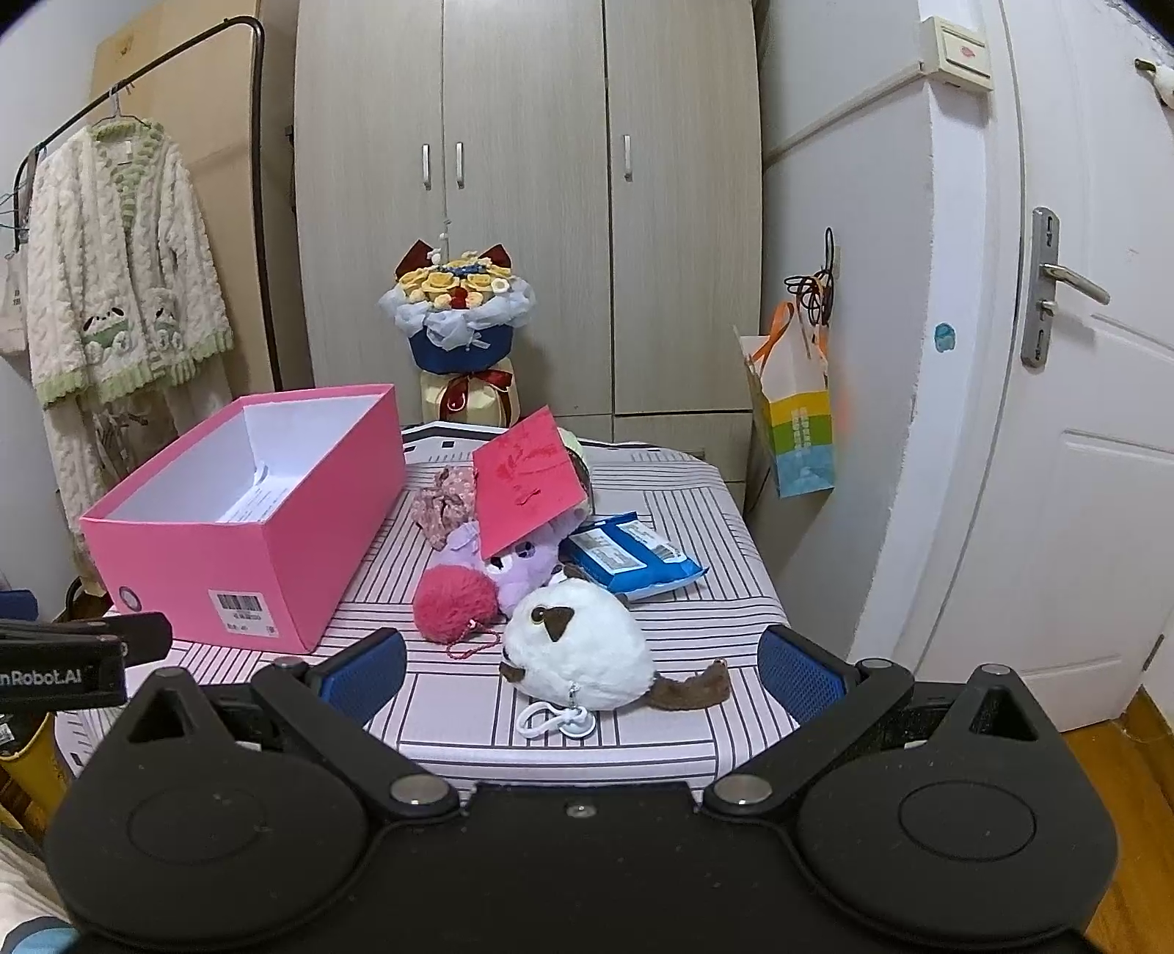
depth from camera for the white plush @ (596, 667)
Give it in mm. approximately 285 mm
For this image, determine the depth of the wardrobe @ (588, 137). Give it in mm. approximately 967 mm
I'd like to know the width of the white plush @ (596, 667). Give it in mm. approximately 73 mm
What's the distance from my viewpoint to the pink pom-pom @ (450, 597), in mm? approximately 362 mm
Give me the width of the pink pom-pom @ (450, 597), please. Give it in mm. approximately 59 mm
